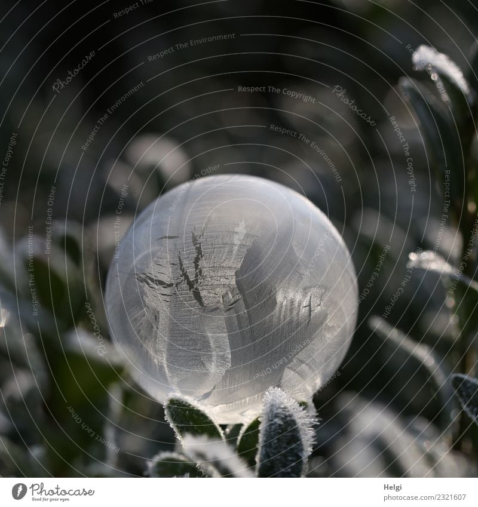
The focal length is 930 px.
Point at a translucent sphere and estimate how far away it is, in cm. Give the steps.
Position in the image: (231, 295)
Edges: (106, 297), (357, 293)
Apparent span = sqrt((357 - 106)^2 + (297 - 293)^2) = 251 px
True span: about 4.4 cm
Depth = focal length * true span / apparent span = 930 * 4.4 / 251 = 16.3 cm
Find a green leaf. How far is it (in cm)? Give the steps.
Position in the image: (438, 135)
Edges: (407, 77), (459, 208)
Apparent span = sqrt((459 - 407)^2 + (208 - 77)^2) = 141 px
True span: about 2.6 cm
Depth = focal length * true span / apparent span = 930 * 2.6 / 141 = 17.1 cm
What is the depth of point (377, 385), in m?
0.223
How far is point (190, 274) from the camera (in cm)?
16.3
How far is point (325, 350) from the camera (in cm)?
16.6
